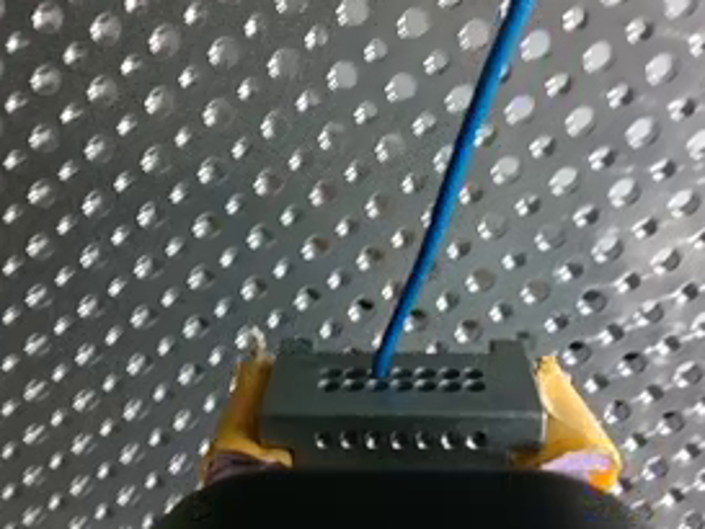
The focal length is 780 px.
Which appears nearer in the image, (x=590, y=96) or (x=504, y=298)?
(x=590, y=96)

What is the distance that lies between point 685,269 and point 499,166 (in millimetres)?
74

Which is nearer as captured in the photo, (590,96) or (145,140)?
(590,96)

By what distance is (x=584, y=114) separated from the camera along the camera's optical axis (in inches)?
9.95

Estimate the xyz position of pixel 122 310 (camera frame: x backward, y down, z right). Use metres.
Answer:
(-0.297, 0.018, -0.086)

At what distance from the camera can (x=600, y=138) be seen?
25.4cm

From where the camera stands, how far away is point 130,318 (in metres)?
0.30

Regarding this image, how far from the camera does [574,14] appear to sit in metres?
0.24

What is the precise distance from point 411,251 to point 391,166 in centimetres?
3.1

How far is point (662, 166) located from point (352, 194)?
0.10 meters

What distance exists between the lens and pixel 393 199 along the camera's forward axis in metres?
0.27

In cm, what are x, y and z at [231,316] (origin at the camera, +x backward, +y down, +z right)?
(-29.2, 1.9, -4.5)

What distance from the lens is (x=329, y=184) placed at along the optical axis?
0.892ft

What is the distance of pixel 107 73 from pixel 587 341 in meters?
0.19

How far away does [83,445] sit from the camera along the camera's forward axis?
0.32 m

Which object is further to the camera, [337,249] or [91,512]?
[91,512]

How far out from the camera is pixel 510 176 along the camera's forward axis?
0.862 feet

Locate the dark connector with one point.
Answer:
(404,421)
